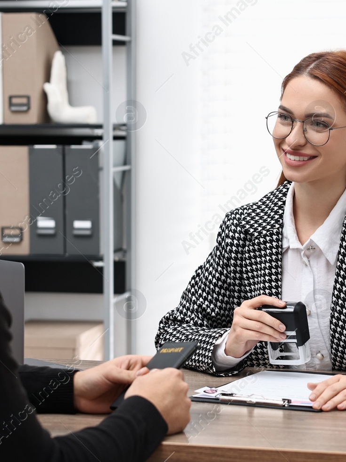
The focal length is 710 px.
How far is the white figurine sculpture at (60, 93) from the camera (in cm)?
287.9
